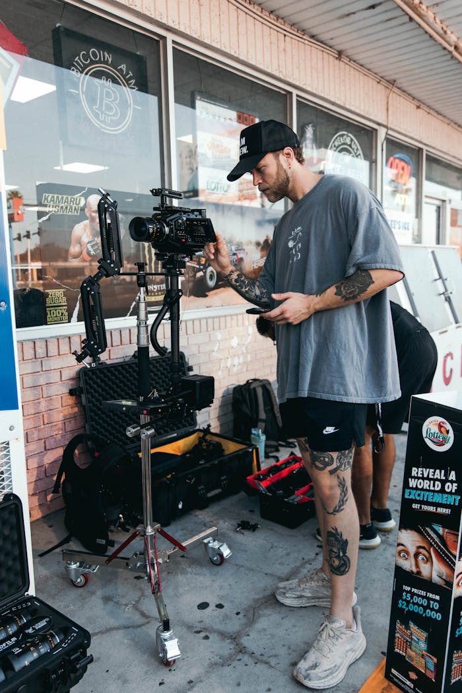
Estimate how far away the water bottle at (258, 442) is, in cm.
400.0
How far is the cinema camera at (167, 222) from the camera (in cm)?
199.5
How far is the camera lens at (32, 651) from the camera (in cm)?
152.1
